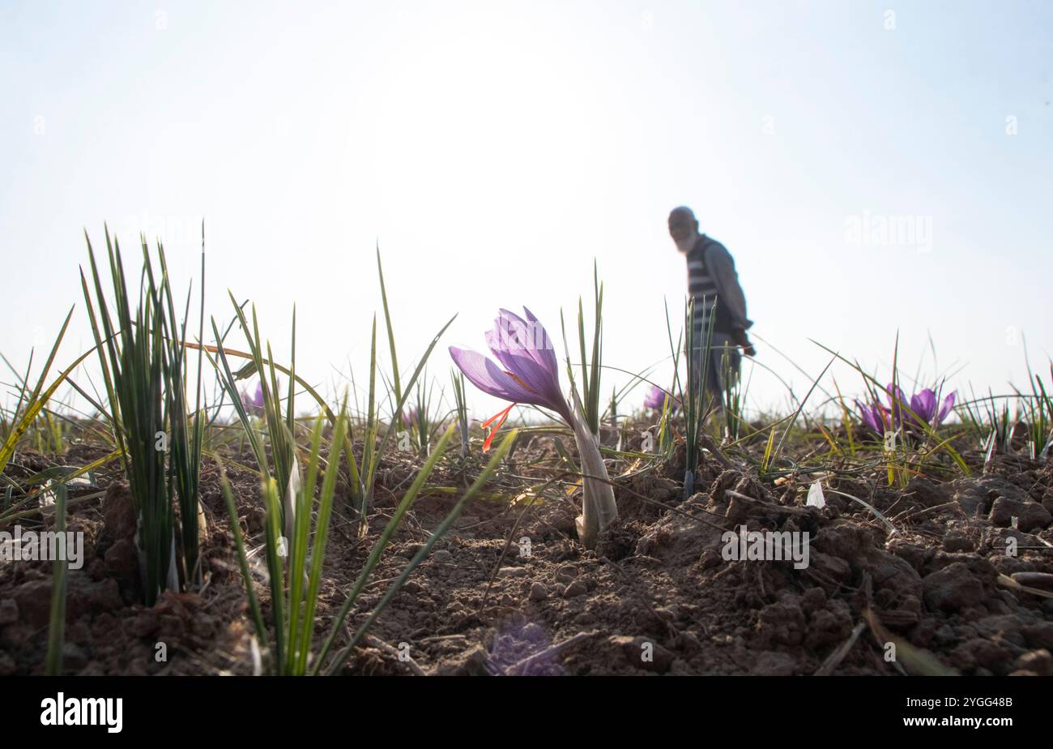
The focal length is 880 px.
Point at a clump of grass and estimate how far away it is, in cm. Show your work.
Position in the image: (144, 408)
Opposite edges: (106, 232), (176, 589)
Size in the image = √((176 - 106)² + (589 - 232)²) = 364 px
Actual size ≈ 18.0 cm
Depth = focal length × actual size / size in the image = 880 × 18.0 / 364 = 43.5 cm
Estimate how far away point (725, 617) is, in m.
0.467
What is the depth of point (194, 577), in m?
0.457
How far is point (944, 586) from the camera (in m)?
0.474
